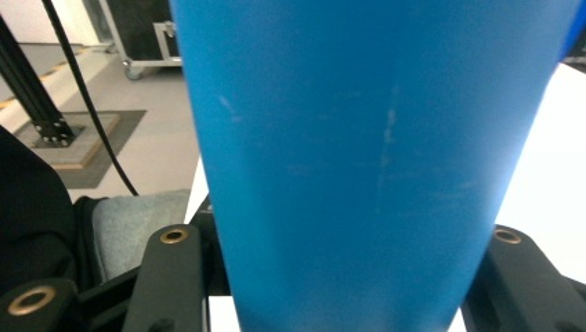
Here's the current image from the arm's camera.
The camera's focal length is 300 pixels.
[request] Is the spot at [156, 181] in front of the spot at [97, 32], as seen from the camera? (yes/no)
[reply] Yes
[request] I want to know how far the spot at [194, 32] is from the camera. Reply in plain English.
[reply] From the lens, the spot at [194, 32] is about 3.9 cm away.
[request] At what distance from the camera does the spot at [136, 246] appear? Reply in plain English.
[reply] The estimated depth of the spot at [136, 246] from the camera is 33.3 cm.
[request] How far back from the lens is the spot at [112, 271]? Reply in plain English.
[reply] Relative to the camera, the spot at [112, 271] sits at a depth of 31.7 cm.
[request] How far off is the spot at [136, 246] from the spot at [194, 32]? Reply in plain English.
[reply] The Euclidean distance from the spot at [194, 32] to the spot at [136, 246] measures 35.3 cm.
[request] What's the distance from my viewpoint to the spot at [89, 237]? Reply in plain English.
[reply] The spot at [89, 237] sits 31.6 cm from the camera.
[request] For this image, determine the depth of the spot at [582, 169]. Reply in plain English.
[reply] The scene depth at the spot at [582, 169] is 28.2 cm.
